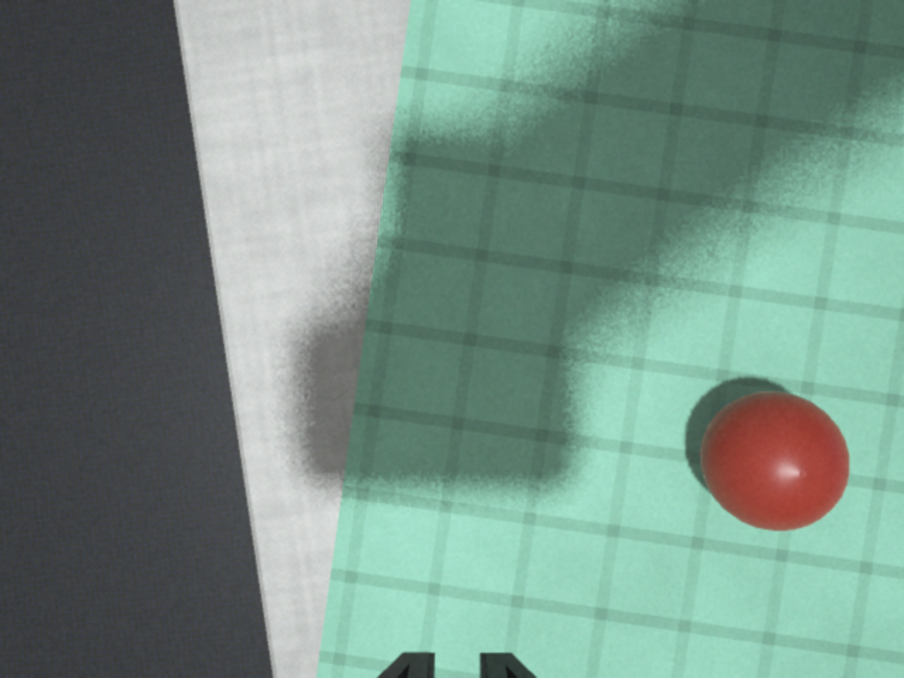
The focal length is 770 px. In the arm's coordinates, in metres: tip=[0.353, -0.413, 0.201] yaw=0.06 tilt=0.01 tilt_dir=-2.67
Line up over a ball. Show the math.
Ball: pixel (774, 461)
Going straight down, the gripper lands at: (460, 503)
Gap right in the image ~ 0.090 m
Gap up in the image ~ 0.023 m
Image right, in the arm's axes = (cos(yaw), sin(yaw)) = (cos(0.06), sin(0.06)) = (0.998, 0.060)
Image up, in the arm's axes = (-sin(yaw), cos(yaw)) = (-0.060, 0.998)
Move = gap right * image right + gap up * image up = 0.090 * (0.998, 0.060) + 0.023 * (-0.060, 0.998) = (0.088, 0.028) m
New position = tip + move = (0.353, -0.413) + (0.088, 0.028) = (0.441, -0.385) m
Length of the move = sqrt(0.088**2 + 0.028**2) = 0.092 m
Lined up before moving (within 0.02 m)? 0.092 >= 0.02, so no
